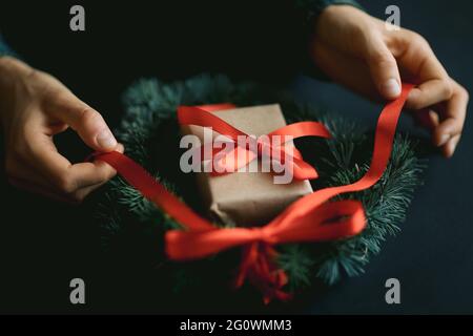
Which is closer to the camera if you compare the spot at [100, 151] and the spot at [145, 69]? The spot at [100, 151].
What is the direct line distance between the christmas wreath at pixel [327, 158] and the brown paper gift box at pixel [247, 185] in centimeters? 10.2 cm.
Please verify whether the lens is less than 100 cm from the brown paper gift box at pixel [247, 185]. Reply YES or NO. YES.
